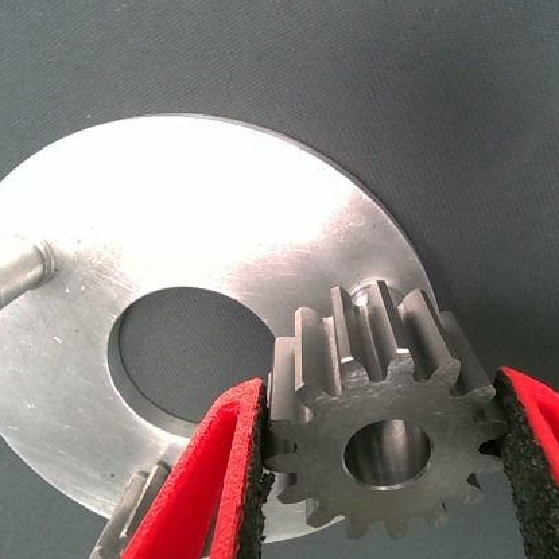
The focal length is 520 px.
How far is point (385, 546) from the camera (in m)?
0.175
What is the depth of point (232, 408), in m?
0.085
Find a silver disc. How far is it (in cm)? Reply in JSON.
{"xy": [147, 204], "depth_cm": 12.7}
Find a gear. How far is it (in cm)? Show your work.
Position in the image: (375, 365)
Edges: (271, 404), (501, 416)
Apparent size = √((501 - 271)² + (416 - 404)²) = 230 px
Physical size ≈ 3.8 cm
Distance from the camera = focal length × physical size / apparent size = 520 × 3.8 / 230 = 8.6 cm
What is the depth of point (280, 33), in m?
0.116
